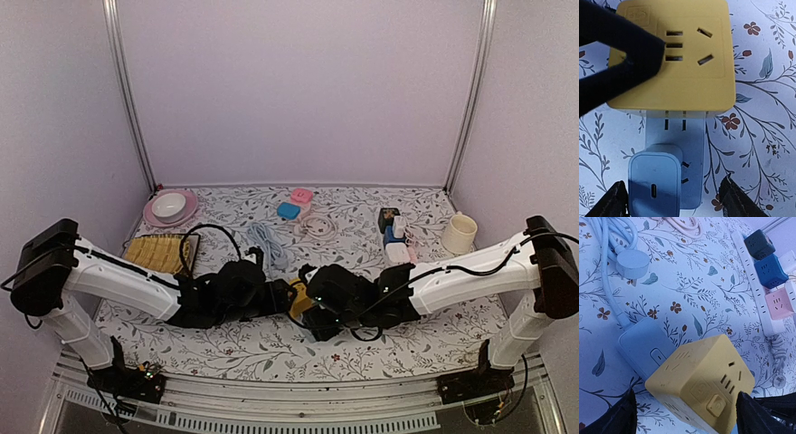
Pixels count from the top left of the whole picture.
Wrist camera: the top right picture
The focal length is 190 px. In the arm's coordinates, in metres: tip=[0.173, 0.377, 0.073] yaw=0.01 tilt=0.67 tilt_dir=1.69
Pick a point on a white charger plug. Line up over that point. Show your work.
White charger plug: pixel (656, 191)
Going straight down, the gripper lands at: (673, 189)
Offset right in the picture ≈ -0.009 m
Offset up in the picture ≈ 0.000 m
Picture right, in the arm's axes = (cos(yaw), sin(yaw)) = (cos(0.01), sin(0.01)) = (1.000, 0.010)
Picture up, in the arm's axes = (-sin(yaw), cos(yaw)) = (-0.010, 1.000)
Move = offset right * picture right + offset up * picture up = -0.009 * (1.000, 0.010) + 0.000 * (-0.010, 1.000) = (-0.009, 0.000) m
Goal = tip + move = (0.173, 0.377) + (-0.009, 0.000) = (0.164, 0.377) m
Distance to move = sqrt((-0.009)^2 + 0.000^2) = 0.009 m
Lined up before the move (within 0.02 m)? 0.009 < 0.02, so yes
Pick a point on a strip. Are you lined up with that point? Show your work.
Strip: pixel (692, 160)
Going straight down, the gripper lands at: (673, 189)
Offset right in the picture ≈ 0.011 m
Offset up in the picture ≈ 0.011 m
Picture right, in the arm's axes = (cos(yaw), sin(yaw)) = (cos(0.01), sin(0.01)) = (1.000, 0.010)
Picture up, in the arm's axes = (-sin(yaw), cos(yaw)) = (-0.010, 1.000)
Move = offset right * picture right + offset up * picture up = 0.011 * (1.000, 0.010) + 0.011 * (-0.010, 1.000) = (0.011, 0.011) m
Goal = tip + move = (0.173, 0.377) + (0.011, 0.011) = (0.184, 0.388) m
Distance to move = sqrt(0.011^2 + 0.011^2) = 0.016 m
Lined up (within 0.02 m)? 0.016 < 0.02, so yes
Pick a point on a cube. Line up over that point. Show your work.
Cube: pixel (673, 53)
Going straight down, the gripper lands at: (673, 189)
Offset right in the picture ≈ 0.004 m
Offset up in the picture ≈ 0.066 m
Picture right, in the arm's axes = (cos(yaw), sin(yaw)) = (cos(0.01), sin(0.01)) = (1.000, 0.010)
Picture up, in the arm's axes = (-sin(yaw), cos(yaw)) = (-0.010, 1.000)
Move = offset right * picture right + offset up * picture up = 0.004 * (1.000, 0.010) + 0.066 * (-0.010, 1.000) = (0.003, 0.066) m
Goal = tip + move = (0.173, 0.377) + (0.003, 0.066) = (0.176, 0.443) m
Distance to move = sqrt(0.003^2 + 0.066^2) = 0.066 m
Lined up before the move (within 0.02 m)? 0.066 >= 0.02, so no
